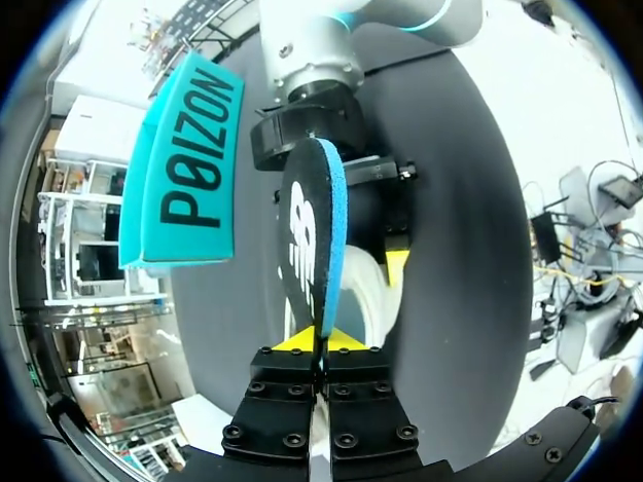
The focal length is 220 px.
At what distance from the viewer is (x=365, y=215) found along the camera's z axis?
232mm

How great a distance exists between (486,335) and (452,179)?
16.6 centimetres

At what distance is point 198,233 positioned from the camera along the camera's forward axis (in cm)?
28.2

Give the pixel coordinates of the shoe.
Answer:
(371, 300)

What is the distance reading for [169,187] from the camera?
24.2 cm

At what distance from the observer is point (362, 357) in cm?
8.0

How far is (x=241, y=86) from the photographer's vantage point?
1.180 ft

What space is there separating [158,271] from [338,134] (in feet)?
7.689

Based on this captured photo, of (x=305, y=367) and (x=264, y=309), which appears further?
(x=264, y=309)

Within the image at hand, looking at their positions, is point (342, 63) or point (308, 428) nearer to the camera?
point (308, 428)

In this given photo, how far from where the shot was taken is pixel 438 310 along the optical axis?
0.189 metres

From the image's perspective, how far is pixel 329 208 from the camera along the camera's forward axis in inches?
3.04

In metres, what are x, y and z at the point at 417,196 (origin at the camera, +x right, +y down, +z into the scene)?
(0.098, -0.046, 0.206)

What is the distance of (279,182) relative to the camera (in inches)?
11.61

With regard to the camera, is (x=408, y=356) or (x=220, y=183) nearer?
(x=408, y=356)

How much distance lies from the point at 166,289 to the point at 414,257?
290.2 centimetres

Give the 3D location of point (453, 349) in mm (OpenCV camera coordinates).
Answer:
(138, 113, 175)

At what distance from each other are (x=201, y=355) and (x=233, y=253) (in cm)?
29.0
